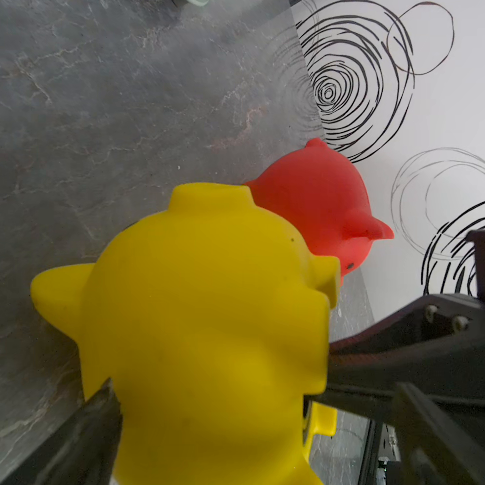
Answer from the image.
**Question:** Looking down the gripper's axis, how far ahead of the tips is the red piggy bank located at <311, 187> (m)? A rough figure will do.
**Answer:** 0.18

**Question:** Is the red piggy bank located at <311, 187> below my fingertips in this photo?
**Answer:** no

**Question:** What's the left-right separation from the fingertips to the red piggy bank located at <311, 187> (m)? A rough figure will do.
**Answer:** right: 0.05

